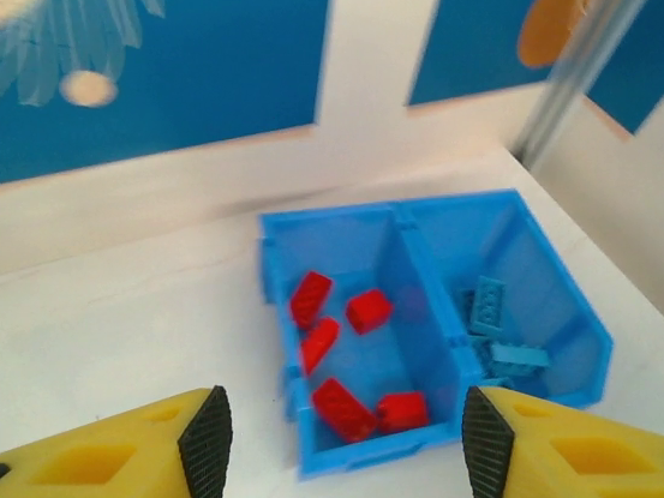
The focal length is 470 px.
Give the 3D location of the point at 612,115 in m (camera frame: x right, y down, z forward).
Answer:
(0.398, -0.189, 0.652)

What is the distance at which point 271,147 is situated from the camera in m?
0.559

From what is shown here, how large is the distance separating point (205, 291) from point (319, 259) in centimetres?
13.7

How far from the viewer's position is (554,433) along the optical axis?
0.070m

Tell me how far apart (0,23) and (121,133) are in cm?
13.3

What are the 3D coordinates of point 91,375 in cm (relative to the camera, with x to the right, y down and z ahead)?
(-24.0, 12.6, 47.5)

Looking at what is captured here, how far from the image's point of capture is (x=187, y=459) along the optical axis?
2.84 inches

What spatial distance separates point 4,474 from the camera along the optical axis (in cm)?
6.2

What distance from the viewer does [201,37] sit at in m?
0.418

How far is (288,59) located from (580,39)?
1.414 ft

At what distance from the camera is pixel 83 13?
1.193 ft

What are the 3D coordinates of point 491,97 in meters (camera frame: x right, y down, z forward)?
(0.229, -0.217, 0.666)

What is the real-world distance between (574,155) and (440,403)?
1.608 feet

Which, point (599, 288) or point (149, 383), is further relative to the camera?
point (599, 288)

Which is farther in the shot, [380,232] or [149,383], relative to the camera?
[380,232]

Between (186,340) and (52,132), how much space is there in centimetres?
24.2

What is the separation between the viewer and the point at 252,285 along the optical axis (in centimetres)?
56.2

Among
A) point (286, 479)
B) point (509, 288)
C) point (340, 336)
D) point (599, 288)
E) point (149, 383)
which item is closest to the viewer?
point (286, 479)

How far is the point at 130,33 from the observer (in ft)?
1.277

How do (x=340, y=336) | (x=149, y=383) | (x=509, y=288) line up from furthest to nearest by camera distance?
(x=509, y=288) > (x=340, y=336) > (x=149, y=383)

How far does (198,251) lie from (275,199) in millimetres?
124

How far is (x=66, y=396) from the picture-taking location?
1.508ft

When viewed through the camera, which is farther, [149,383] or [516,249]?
[516,249]
